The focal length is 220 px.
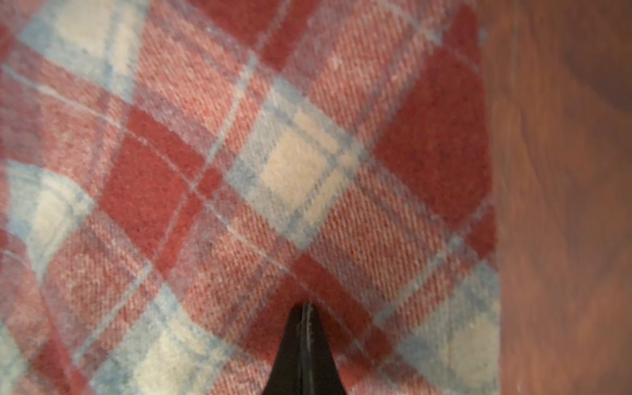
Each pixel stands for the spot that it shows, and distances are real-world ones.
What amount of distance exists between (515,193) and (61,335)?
19.3cm

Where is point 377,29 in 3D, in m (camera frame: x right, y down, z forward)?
(0.023, -0.050, 0.072)

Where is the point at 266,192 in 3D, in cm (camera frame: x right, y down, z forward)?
(-1.6, -0.1, 8.5)

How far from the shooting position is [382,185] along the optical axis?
8.2 centimetres

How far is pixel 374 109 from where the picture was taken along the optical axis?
0.077 m

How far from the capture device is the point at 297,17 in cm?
7.3

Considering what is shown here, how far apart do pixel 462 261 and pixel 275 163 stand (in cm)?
7.8

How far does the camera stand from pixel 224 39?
76mm

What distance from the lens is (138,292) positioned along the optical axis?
0.310 ft

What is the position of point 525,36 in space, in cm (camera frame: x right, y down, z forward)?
(7.2, -4.9, 7.3)

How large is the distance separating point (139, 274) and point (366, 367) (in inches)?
3.99

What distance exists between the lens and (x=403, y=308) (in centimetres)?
8.7

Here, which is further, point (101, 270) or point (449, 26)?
point (101, 270)

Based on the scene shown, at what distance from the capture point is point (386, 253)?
8.5 centimetres

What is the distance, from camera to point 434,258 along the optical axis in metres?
0.084

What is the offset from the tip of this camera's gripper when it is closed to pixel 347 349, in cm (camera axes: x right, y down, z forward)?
(1.6, 0.8, -0.5)

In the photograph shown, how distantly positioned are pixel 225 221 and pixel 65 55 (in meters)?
0.079

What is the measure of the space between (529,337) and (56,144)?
0.648 ft

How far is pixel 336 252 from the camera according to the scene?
0.285 feet

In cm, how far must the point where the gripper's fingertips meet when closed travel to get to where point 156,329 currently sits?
6.6

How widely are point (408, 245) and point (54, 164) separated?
0.469 feet

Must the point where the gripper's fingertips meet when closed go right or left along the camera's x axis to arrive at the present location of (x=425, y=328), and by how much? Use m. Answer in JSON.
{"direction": "right", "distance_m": 0.046}

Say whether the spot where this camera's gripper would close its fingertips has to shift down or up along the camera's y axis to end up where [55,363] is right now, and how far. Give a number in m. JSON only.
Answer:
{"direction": "down", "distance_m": 0.019}
